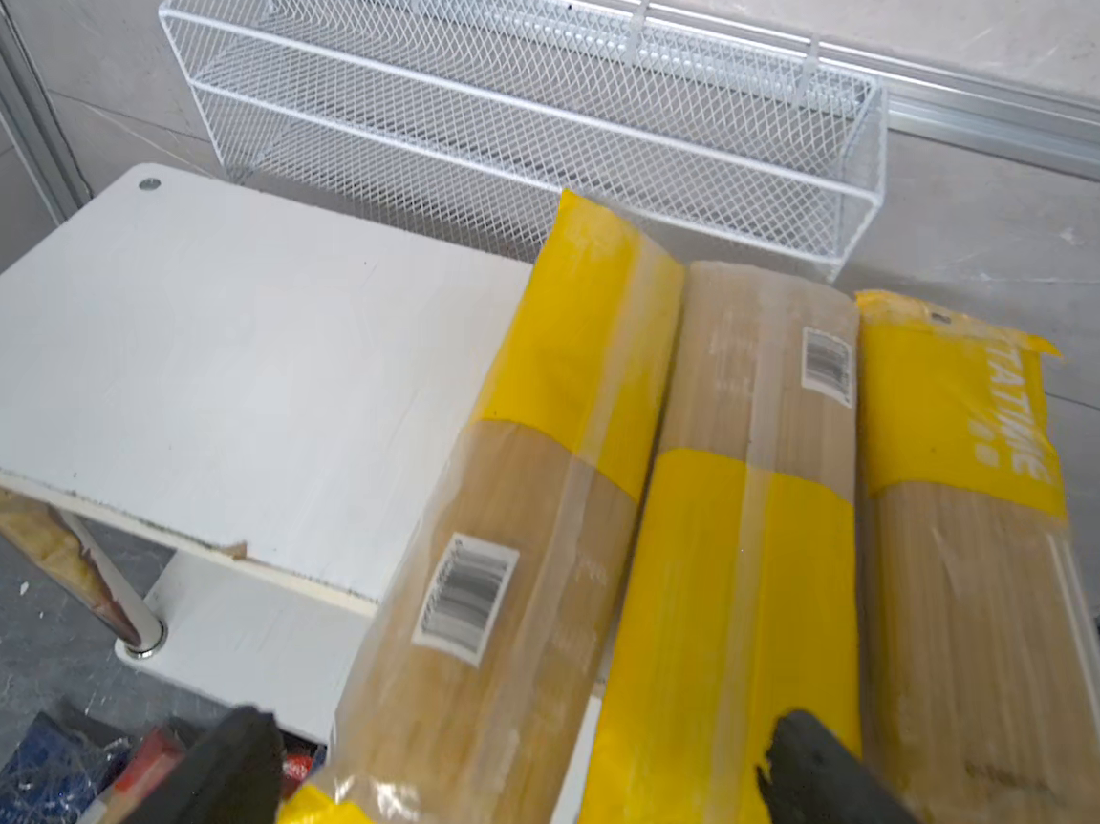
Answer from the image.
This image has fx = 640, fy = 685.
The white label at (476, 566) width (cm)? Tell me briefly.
Measured across, the white label at (476, 566) comes to 2.4 centimeters.
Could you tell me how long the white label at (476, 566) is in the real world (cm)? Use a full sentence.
A ruler laid along the white label at (476, 566) would read about 3.6 centimeters.
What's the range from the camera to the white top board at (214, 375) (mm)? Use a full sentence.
The depth of the white top board at (214, 375) is 302 millimeters.
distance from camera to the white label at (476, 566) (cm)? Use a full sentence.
Measured from the camera, the white label at (476, 566) is 21.4 centimeters away.
